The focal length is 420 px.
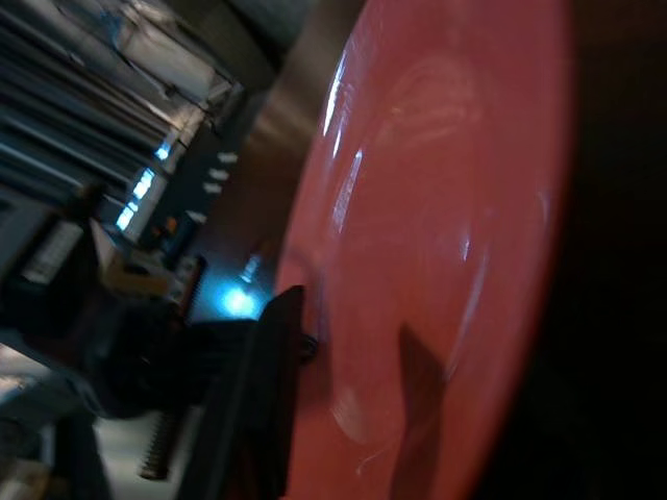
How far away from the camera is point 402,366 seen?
0.383 ft

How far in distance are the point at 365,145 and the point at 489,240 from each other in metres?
0.122

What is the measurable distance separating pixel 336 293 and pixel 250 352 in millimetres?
105

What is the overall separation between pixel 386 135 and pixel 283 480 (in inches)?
5.50

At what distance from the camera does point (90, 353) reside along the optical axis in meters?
0.200

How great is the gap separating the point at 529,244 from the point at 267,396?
49 mm

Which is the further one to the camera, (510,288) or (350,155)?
(350,155)

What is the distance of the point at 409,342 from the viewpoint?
117 millimetres

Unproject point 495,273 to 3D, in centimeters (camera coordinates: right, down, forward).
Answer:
(2.8, 0.6, 7.2)

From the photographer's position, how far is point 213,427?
0.067 meters

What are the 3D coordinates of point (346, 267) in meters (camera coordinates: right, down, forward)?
(0.005, 0.011, 0.183)

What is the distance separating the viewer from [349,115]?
0.690 feet

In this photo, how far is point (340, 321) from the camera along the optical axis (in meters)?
0.167

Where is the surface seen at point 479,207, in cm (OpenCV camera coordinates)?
(3.2, -0.7, 9.3)

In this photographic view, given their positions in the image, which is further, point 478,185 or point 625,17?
point 625,17

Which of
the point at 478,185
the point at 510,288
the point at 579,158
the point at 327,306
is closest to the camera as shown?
the point at 510,288

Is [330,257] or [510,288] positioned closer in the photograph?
[510,288]

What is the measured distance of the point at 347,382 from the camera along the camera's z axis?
5.75 inches

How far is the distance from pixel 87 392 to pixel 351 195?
0.161 m

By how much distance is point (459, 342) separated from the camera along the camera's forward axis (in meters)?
0.077

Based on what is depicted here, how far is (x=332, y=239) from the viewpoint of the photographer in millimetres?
204

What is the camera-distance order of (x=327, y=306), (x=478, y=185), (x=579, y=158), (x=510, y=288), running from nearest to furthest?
(x=510, y=288)
(x=478, y=185)
(x=579, y=158)
(x=327, y=306)

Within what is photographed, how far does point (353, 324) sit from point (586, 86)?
0.112 meters
